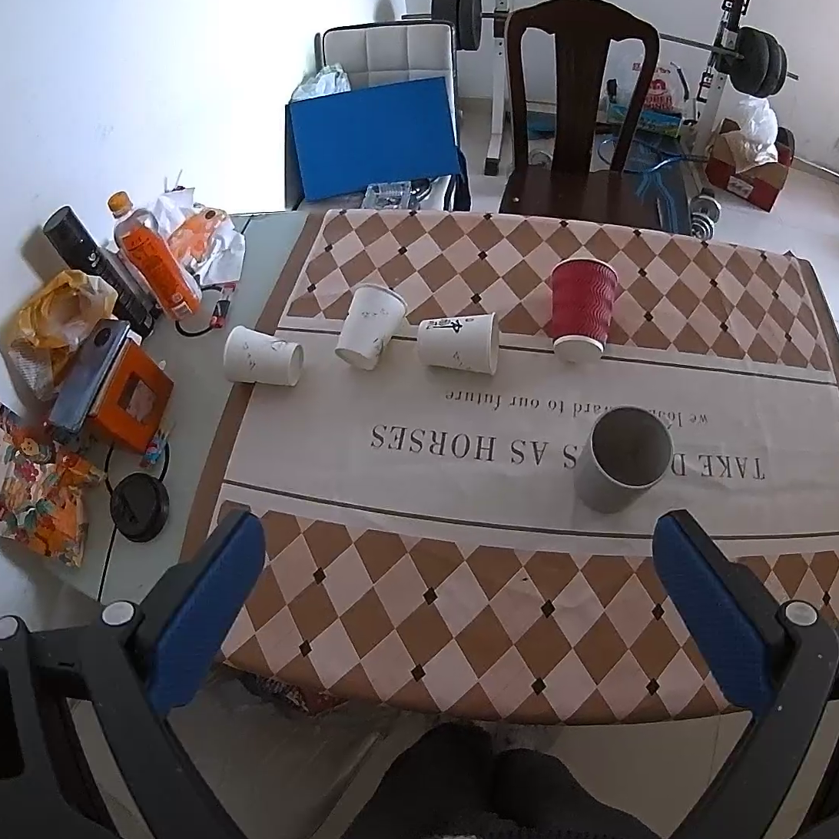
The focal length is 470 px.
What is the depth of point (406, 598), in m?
0.448
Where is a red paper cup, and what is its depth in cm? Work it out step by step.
Pixel: (582, 282)
Edge pixels: (579, 362), (586, 257)
Span in the image = sqrt((586 - 579)^2 + (362 - 257)^2) = 105 px
True span ≈ 13.0 cm
Distance from the camera = focal length * true span / span in the image = 470 * 13.0 / 105 = 58.2 cm
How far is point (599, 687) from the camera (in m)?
0.386
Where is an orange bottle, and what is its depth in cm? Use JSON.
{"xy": [138, 237], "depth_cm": 50.1}
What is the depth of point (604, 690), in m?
0.384
